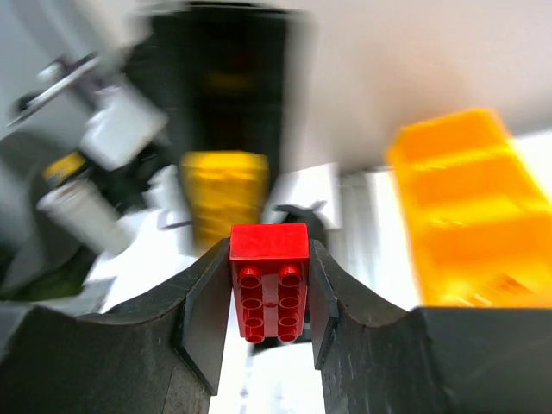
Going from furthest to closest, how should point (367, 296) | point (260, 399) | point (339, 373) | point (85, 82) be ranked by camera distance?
point (85, 82)
point (260, 399)
point (367, 296)
point (339, 373)

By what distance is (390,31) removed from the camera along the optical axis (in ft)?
1.836

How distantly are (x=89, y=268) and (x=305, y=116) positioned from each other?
158.5 cm

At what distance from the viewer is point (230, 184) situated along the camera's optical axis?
6.60 inches

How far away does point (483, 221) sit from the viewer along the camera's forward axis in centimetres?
42.8

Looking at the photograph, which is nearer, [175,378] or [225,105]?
[175,378]

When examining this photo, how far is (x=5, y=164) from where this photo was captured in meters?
2.276

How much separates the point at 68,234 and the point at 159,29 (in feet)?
5.882

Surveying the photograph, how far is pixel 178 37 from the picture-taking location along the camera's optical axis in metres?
0.170

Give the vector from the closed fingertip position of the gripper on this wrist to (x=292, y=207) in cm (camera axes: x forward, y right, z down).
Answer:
(32.7, 1.9, -1.5)

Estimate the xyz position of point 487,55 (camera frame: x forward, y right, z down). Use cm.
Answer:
(57.3, 35.0, -25.5)

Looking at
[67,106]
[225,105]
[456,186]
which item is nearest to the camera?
[225,105]

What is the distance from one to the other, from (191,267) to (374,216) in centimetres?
54.9

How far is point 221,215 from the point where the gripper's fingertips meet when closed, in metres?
0.036

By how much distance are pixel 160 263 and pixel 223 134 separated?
23.32 inches

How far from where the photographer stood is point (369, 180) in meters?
0.691

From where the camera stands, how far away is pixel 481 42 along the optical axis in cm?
56.0

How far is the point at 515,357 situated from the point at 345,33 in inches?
24.45

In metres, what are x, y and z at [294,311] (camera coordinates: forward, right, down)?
(0.148, 0.005, 0.047)

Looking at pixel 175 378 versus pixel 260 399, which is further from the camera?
pixel 260 399

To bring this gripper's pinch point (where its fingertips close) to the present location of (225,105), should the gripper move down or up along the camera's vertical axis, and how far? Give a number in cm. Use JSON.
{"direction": "up", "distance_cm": 7.8}

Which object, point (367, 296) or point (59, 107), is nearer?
point (367, 296)

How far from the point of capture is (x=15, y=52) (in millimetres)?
2026

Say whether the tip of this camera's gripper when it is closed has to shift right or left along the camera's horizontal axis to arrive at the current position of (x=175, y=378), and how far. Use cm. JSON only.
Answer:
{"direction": "left", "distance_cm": 1.6}

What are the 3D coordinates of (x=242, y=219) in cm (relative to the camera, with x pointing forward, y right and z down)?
(17.2, -2.1, 0.8)

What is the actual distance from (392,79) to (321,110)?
0.142m

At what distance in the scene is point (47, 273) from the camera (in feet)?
5.370
